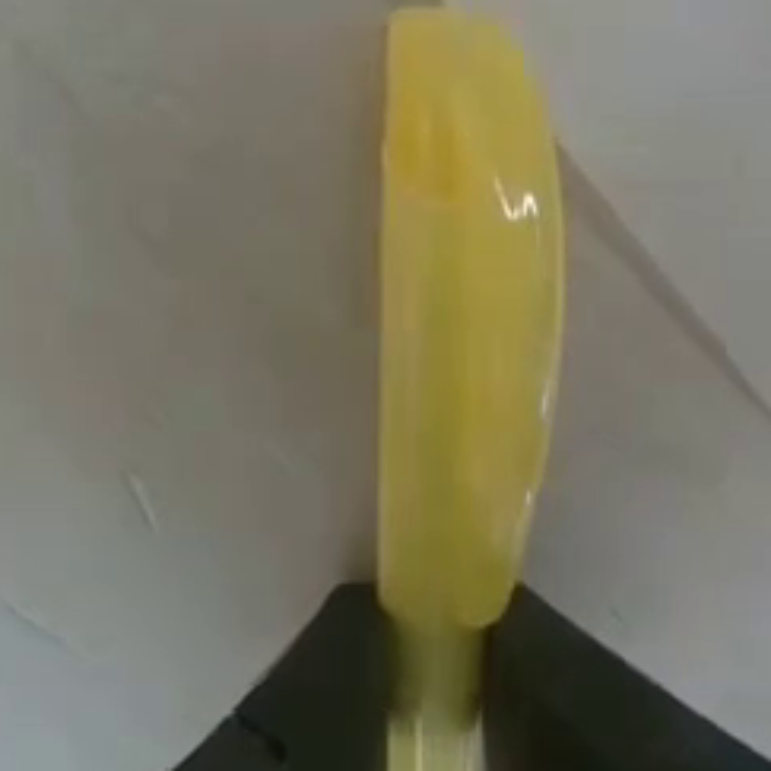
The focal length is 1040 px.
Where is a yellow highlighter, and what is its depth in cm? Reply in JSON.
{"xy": [471, 172], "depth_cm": 7.8}
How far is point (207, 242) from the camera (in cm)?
8.4
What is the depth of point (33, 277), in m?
0.085
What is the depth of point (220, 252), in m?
0.085
